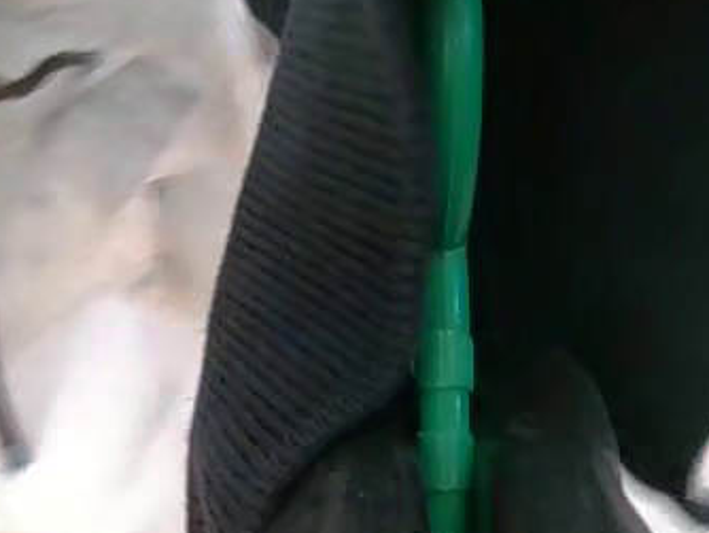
Looking at point (141, 272) and point (372, 364), the one further back is point (141, 272).
The range from the camera to point (279, 521) is 2.6 inches.
The range from the camera to point (535, 529) is 2.3 inches.
The camera's distance to point (425, 470) comes out to 2.8 inches.
Seen from the camera, point (404, 253) lies at a depth of 2.8 inches.
Measured from the camera, point (389, 279) is 2.8 inches away.
